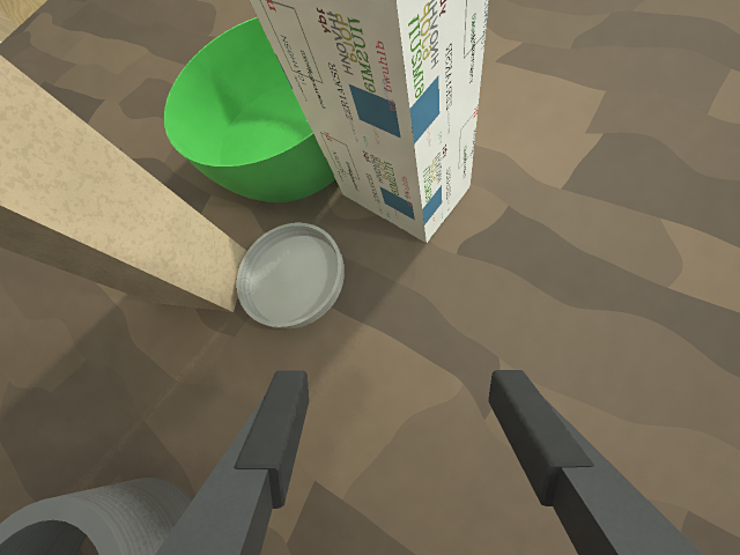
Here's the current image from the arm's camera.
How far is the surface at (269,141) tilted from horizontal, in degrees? 0
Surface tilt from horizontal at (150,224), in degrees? 90
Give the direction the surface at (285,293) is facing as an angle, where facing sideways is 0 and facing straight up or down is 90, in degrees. 90
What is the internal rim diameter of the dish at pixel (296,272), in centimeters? 6
